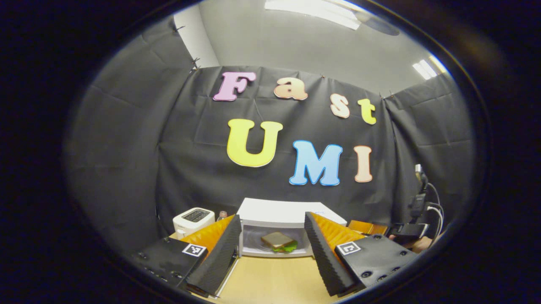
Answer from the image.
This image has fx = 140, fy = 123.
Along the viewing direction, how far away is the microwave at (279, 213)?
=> 0.513 metres, roughly.
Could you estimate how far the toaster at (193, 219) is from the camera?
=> The depth is 0.471 metres.
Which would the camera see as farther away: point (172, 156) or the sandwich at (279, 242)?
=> My answer is point (172, 156).
